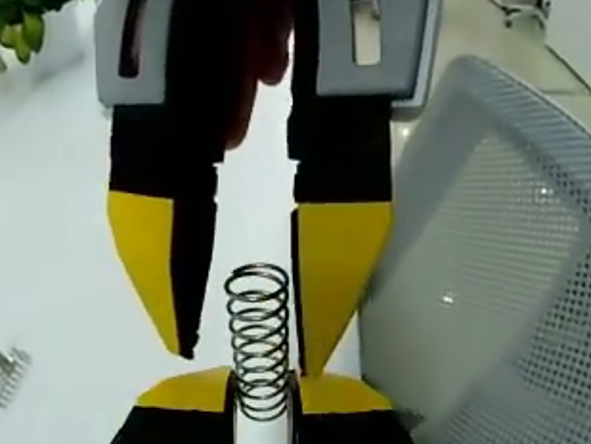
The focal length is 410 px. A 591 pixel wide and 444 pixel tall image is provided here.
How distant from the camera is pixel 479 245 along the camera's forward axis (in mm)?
226

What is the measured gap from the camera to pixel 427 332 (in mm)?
258

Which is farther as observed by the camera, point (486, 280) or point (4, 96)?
point (4, 96)

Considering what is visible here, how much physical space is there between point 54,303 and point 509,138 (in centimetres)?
35.1

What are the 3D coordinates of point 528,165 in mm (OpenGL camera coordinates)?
(122, 27, -184)

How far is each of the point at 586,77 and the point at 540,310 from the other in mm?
2446

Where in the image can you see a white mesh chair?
(567, 339)

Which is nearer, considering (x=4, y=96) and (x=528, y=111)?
(x=528, y=111)

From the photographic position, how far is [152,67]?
8.8 centimetres

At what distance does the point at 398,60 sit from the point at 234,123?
0.180 ft

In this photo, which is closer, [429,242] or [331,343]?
[331,343]

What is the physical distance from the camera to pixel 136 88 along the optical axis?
3.52 inches

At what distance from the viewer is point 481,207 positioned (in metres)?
0.223

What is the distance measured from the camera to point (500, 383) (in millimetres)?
203

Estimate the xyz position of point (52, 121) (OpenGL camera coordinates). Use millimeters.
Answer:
(-361, 144, -510)

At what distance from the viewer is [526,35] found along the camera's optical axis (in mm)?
2402

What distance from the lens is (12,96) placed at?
61.3 cm

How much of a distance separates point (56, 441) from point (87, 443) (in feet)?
0.083
